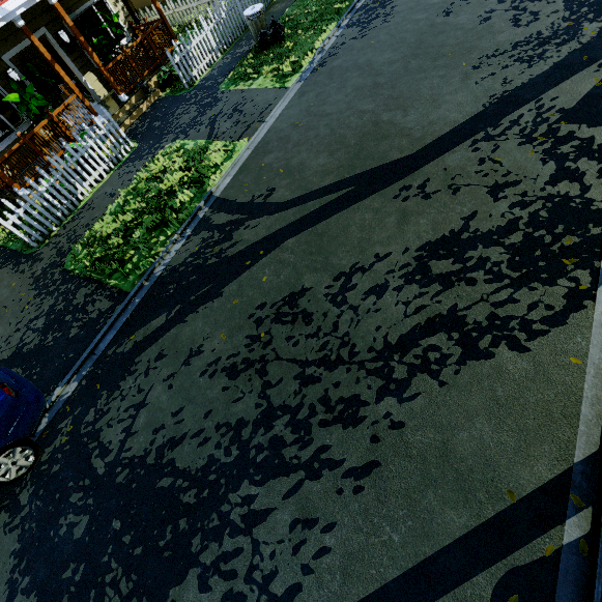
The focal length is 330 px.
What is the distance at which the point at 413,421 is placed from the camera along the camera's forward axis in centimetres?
358

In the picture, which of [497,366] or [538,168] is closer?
[497,366]

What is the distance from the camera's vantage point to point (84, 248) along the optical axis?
7727 mm

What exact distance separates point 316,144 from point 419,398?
223 inches

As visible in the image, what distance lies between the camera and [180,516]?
381 centimetres

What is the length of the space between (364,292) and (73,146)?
10.2m

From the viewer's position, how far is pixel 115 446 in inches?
183

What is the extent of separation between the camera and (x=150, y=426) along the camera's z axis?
182 inches

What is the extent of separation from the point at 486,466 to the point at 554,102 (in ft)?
19.3

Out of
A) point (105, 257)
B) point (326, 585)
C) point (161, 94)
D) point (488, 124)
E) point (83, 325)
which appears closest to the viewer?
point (326, 585)

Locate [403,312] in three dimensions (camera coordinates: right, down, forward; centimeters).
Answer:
(134, 16, 432)

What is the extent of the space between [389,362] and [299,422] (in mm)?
1302

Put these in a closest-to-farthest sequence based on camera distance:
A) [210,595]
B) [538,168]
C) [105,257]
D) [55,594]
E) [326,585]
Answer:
[326,585] → [210,595] → [55,594] → [538,168] → [105,257]

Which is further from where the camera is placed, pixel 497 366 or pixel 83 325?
pixel 83 325

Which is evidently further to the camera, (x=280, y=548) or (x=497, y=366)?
(x=497, y=366)

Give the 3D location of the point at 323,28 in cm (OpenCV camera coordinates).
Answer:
(70, -838, 1041)

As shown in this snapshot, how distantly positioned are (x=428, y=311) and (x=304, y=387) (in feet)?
6.07

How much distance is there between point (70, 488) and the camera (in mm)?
4499

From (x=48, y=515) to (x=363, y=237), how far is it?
5917 mm

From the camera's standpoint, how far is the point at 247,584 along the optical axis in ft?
10.7

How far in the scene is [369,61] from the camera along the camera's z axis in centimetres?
833

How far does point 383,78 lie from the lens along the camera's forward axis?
25.2 ft

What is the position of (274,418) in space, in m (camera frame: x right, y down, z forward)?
(-0.34, 1.47, 4.10)
